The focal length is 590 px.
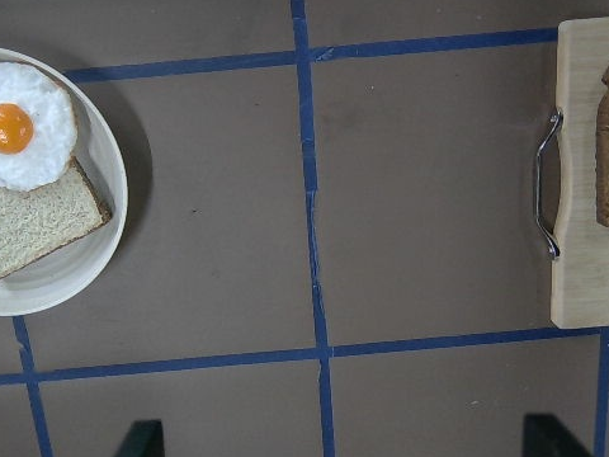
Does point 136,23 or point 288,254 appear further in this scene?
point 288,254

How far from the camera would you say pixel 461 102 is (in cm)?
44.4

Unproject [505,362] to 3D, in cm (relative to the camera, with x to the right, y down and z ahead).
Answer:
(16.9, 11.2, 50.0)

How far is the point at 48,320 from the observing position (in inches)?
18.86

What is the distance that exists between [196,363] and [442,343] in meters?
0.205

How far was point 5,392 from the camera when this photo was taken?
493mm

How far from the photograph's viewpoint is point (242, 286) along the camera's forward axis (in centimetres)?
47.6

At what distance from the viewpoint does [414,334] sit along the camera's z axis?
19.32 inches

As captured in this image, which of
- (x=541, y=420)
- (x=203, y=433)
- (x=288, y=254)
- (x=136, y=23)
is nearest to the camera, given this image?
(x=541, y=420)

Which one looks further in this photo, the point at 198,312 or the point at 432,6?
the point at 198,312

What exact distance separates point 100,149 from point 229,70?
0.369 ft

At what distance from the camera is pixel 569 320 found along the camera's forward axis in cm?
47.5

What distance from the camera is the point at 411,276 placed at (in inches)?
18.81

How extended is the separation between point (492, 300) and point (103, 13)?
373 millimetres

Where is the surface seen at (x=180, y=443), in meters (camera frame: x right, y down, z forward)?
(-0.107, 0.185, 0.510)

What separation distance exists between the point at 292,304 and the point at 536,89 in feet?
0.820

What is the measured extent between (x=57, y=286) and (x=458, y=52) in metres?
0.351

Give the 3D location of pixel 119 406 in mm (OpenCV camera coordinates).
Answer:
(-156, 151, 500)

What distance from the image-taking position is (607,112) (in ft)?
1.395

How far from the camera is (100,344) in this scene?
485 millimetres

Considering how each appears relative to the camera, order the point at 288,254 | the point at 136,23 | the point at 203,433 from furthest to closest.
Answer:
the point at 203,433, the point at 288,254, the point at 136,23

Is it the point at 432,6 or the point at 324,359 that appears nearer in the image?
the point at 432,6

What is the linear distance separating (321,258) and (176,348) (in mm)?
142
